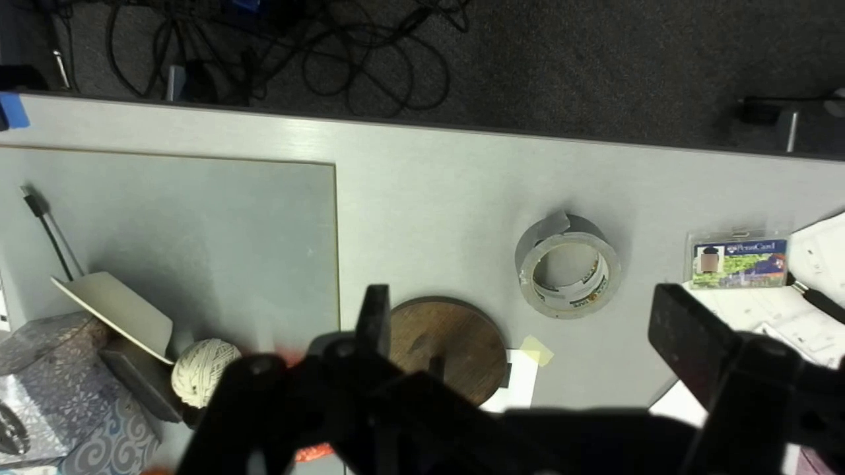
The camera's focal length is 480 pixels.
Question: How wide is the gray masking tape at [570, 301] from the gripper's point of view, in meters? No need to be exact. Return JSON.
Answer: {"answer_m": 0.10}

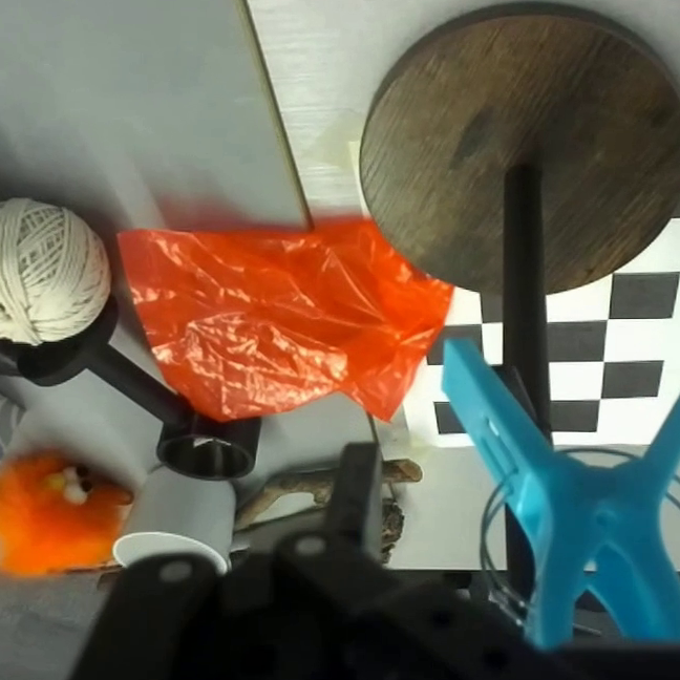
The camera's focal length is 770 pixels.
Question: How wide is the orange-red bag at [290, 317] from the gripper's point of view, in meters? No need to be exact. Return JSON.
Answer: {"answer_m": 0.19}

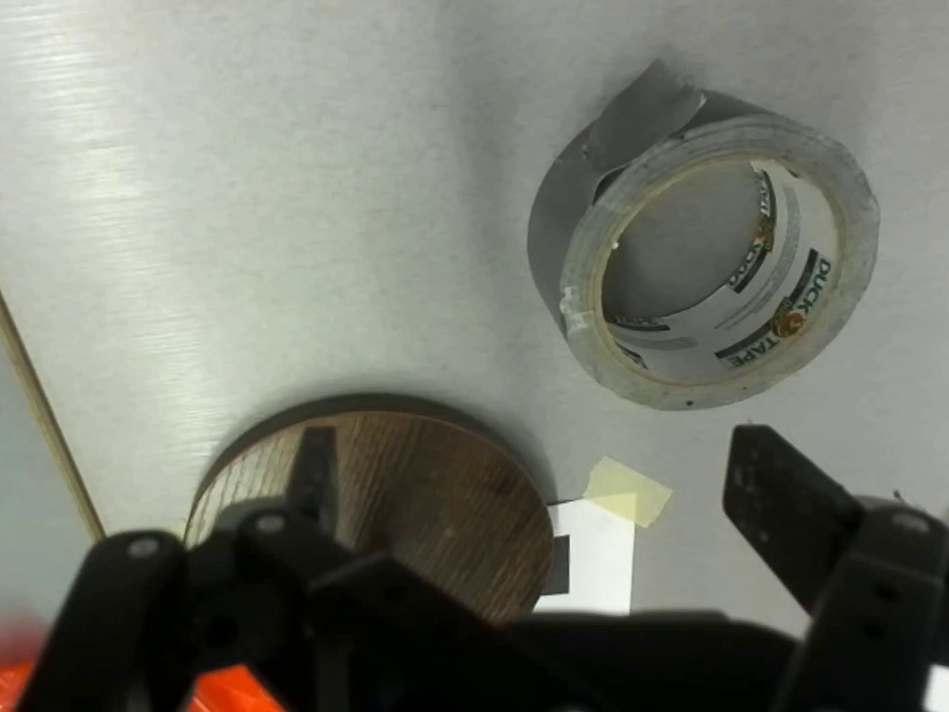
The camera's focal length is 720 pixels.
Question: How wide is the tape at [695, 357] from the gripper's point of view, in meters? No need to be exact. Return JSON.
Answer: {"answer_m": 0.11}

